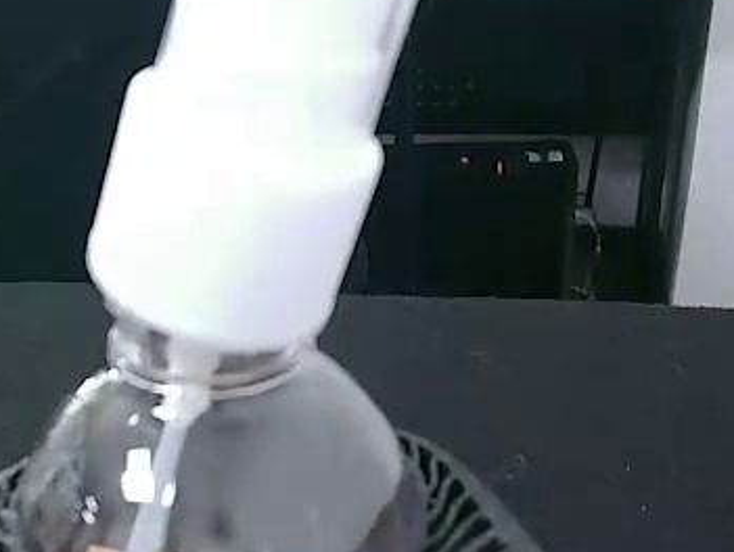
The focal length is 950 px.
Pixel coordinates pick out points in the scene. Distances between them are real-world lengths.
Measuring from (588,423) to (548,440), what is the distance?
0.013 m

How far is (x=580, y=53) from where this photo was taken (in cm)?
140.5

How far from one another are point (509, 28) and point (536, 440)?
121.3 cm

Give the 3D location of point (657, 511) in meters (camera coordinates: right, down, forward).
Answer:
(0.070, 0.057, 0.238)

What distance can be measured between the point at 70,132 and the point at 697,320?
0.368 metres

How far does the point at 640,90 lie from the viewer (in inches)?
56.28

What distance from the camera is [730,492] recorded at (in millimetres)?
243

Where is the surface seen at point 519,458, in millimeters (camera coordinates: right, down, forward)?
(40, 48, 256)

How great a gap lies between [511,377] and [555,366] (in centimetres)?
1.4

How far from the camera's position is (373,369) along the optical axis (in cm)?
29.4

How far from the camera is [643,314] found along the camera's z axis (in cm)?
31.3

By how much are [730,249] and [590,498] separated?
136.1 centimetres

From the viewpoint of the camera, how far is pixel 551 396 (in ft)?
0.915

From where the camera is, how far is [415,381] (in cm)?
28.8

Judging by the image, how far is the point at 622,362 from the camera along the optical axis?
11.45 inches

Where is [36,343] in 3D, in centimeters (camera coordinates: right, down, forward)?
(-11.1, 2.3, 31.0)

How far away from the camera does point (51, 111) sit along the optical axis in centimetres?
52.8

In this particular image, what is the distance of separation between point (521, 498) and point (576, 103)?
127.2cm
